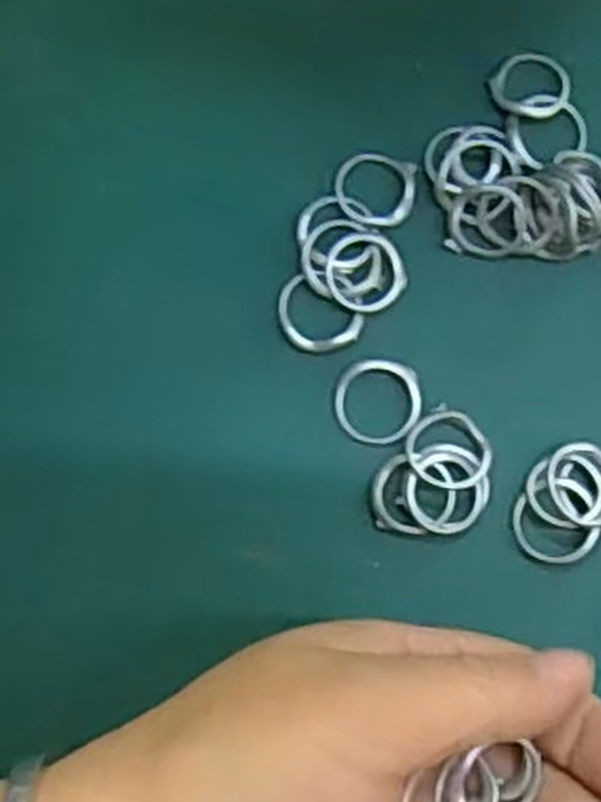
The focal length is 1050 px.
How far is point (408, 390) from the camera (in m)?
0.26
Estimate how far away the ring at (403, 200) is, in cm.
27.4
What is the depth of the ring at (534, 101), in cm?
28.2
